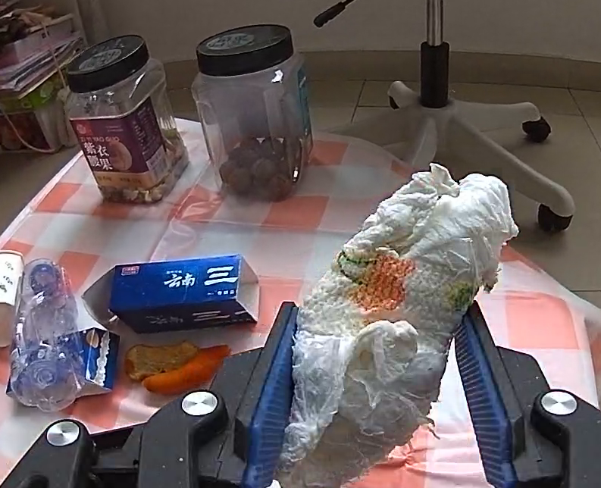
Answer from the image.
Taking 1000 mm as the threshold, is pixel [551, 215] beyond it from the camera? Answer in JSON.
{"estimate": false}
Taking 800 mm as the threshold, is pixel [100, 302] beyond it from the camera? Answer in JSON.
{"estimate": false}
Taking 190 mm as the threshold, is the crumpled tissue at [405, 305] beyond it from the camera? Answer in JSON.
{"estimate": false}
Taking 2000 mm as the threshold, is pixel [43, 130] beyond it from the camera? Answer in JSON.
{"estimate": false}
